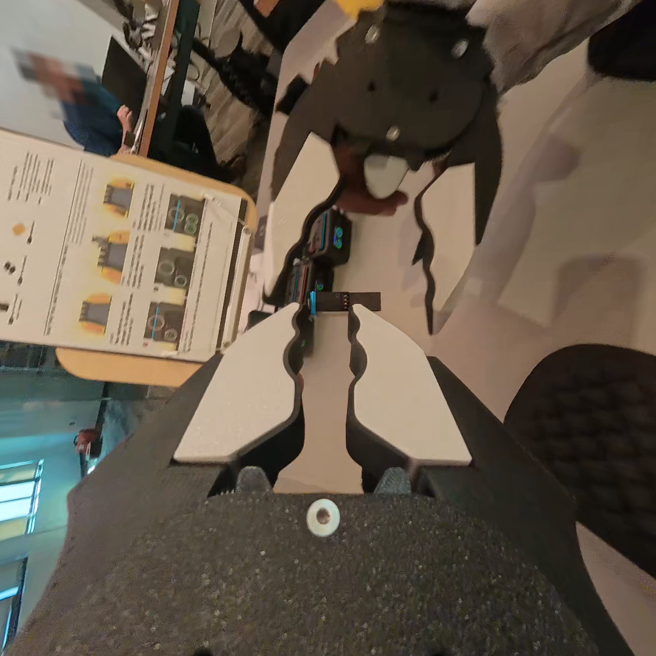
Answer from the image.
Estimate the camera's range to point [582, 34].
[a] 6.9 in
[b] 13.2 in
a
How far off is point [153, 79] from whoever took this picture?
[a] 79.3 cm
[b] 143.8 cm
b
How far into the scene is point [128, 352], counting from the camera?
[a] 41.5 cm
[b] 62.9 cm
a
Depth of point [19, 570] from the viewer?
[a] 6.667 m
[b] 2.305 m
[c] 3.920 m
c
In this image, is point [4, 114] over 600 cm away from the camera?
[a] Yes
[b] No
b
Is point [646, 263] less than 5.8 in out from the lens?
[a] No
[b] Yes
a
